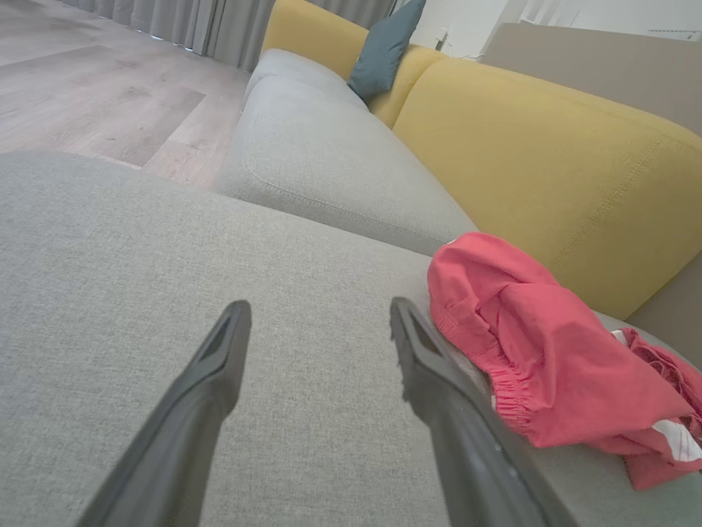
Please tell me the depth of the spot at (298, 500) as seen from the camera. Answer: Roughly 17.0 cm.
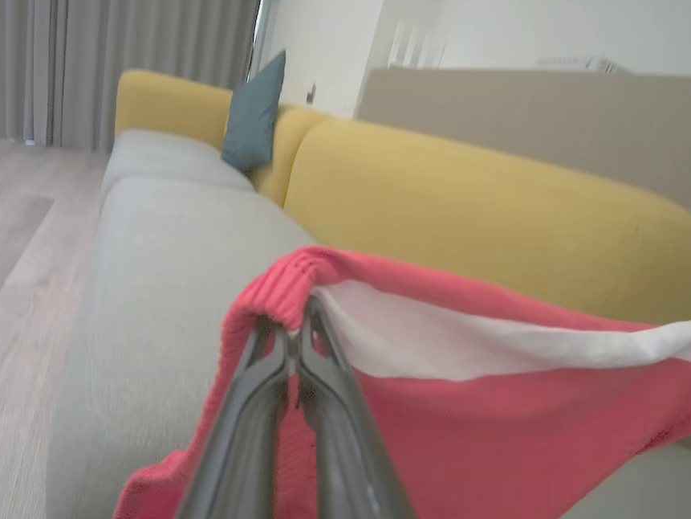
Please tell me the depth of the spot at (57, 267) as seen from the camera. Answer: Roughly 118.8 cm.
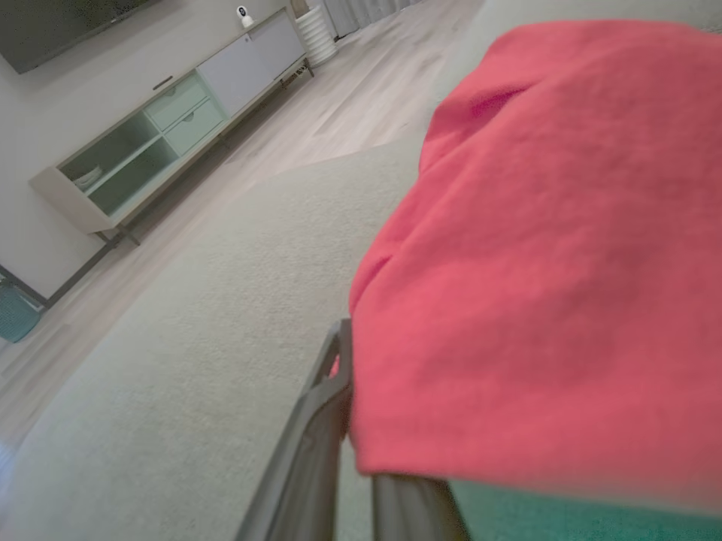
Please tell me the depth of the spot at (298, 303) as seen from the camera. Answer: Roughly 24.6 cm.
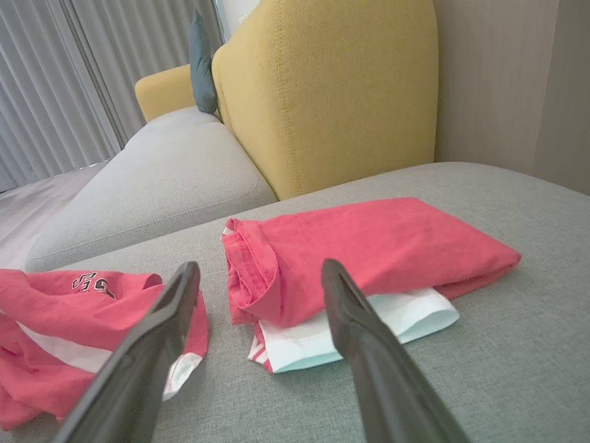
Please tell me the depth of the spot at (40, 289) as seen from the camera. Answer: Roughly 25.3 cm.
